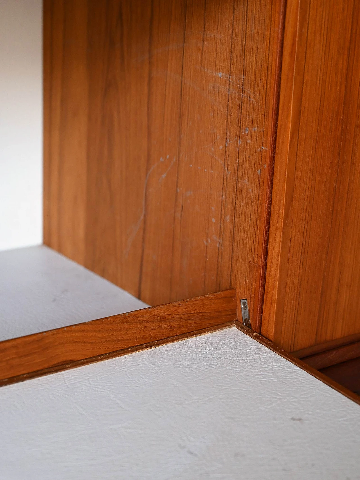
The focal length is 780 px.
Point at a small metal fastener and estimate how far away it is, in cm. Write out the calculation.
Position in the image: (245, 313)
Endpoints: (243, 298), (249, 328)
Size in the image = sqrt((249 - 243)**2 + (328 - 298)**2) = 31 px
Actual size ~ 2.7 cm
Distance from the camera = focal length * actual size / size in the image = 780 * 2.7 / 31 = 67.9 cm
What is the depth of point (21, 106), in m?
0.95
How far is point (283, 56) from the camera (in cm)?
65.6
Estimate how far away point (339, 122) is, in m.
0.69
